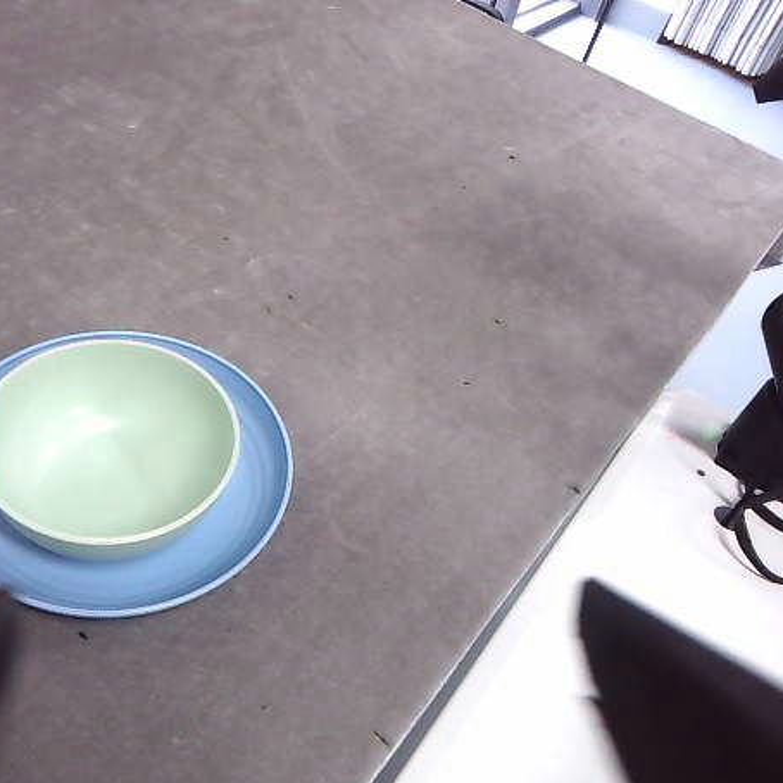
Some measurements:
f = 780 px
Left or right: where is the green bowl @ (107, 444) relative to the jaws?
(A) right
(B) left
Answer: (B)
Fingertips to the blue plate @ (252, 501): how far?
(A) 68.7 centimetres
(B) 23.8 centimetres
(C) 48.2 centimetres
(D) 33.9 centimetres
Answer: (D)
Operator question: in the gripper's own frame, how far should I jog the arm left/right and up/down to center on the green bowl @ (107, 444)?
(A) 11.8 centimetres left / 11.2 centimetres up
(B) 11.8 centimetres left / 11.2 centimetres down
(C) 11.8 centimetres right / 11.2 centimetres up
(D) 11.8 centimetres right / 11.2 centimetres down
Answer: (B)
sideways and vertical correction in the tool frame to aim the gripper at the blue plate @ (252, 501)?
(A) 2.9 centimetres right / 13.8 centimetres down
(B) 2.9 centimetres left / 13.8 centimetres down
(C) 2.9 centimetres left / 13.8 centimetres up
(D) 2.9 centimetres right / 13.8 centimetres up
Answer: (B)
